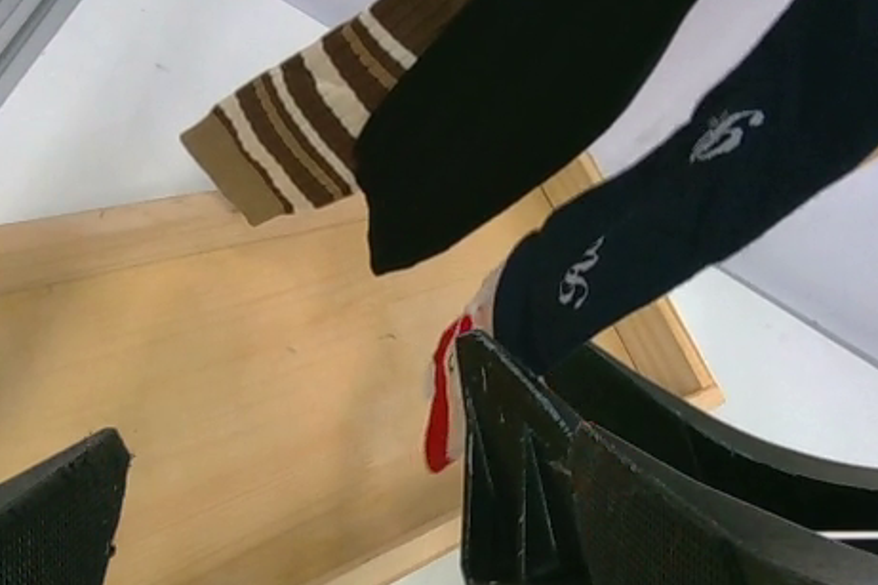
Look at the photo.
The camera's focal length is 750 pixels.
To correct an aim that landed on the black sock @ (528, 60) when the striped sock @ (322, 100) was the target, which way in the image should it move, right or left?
left
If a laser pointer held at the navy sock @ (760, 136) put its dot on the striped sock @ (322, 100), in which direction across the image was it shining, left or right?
left
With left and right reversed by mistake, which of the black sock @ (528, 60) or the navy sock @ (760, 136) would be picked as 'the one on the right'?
the black sock
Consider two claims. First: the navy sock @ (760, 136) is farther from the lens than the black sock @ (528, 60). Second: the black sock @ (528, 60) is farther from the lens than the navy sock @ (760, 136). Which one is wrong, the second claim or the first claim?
the first claim
